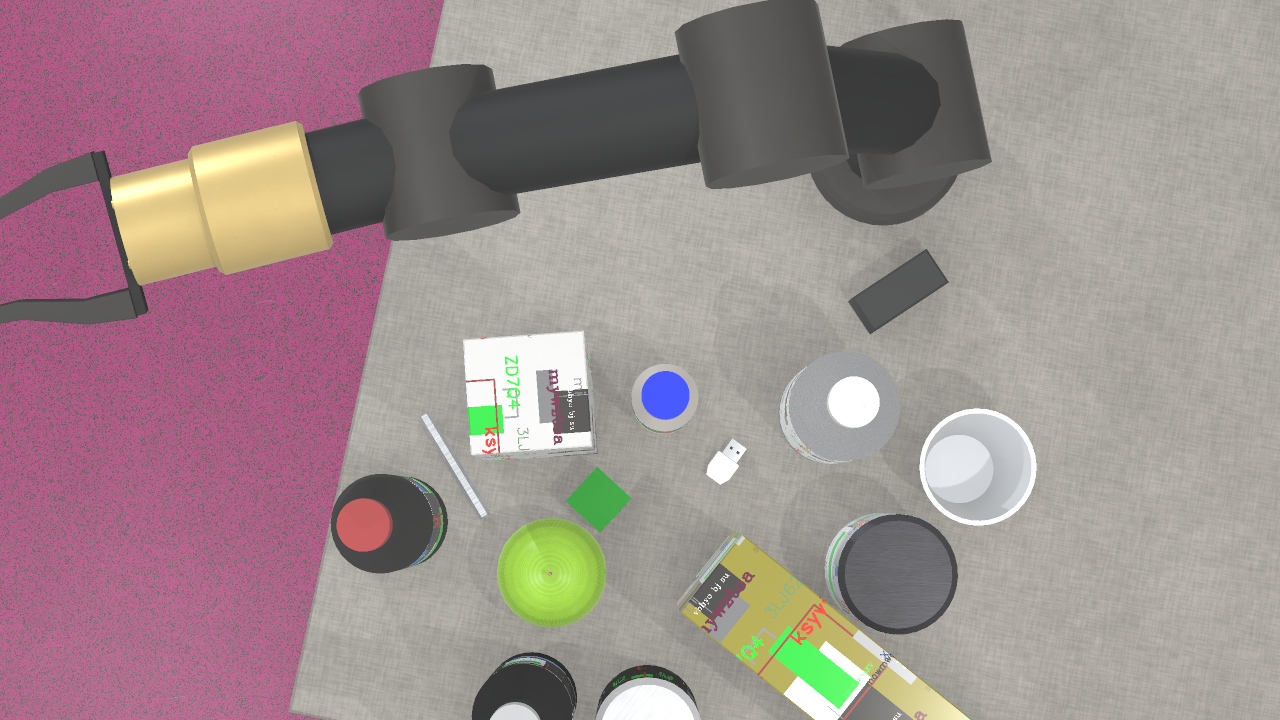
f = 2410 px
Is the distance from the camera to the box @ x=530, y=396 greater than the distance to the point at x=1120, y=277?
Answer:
No.
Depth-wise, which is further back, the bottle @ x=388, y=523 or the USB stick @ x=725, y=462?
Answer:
The USB stick.
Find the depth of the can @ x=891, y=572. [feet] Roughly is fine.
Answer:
5 ft.
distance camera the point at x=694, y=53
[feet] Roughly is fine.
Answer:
4 ft.
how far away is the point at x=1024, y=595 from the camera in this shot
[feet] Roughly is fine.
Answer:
5 ft.
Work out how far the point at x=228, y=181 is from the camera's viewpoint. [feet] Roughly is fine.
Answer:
4 ft.
